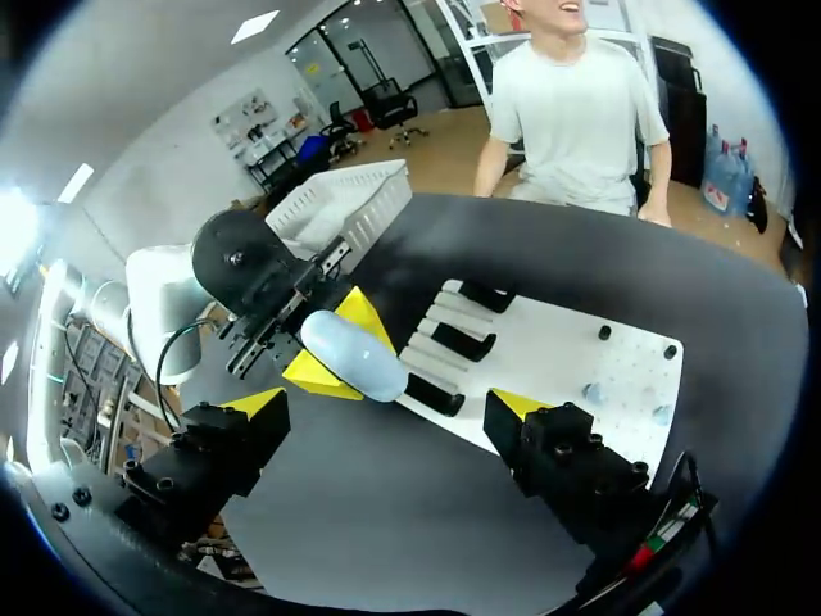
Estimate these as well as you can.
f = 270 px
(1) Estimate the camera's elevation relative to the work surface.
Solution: approximately 256 mm
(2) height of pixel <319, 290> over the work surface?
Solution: approximately 147 mm
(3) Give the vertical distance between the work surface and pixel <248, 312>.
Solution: approximately 168 mm
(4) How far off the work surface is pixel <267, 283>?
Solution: approximately 170 mm
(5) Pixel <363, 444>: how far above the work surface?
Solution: approximately 0 mm
